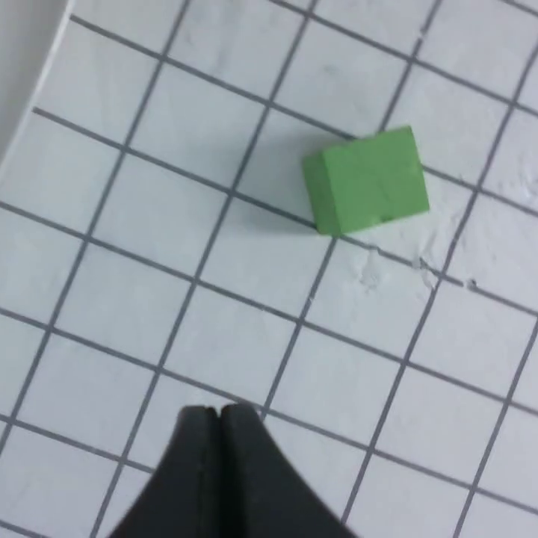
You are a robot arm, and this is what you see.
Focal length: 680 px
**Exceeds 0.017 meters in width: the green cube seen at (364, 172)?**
yes

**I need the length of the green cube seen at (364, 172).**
My estimate is 0.045 meters.

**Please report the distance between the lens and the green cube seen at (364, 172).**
Maybe 0.254 meters.

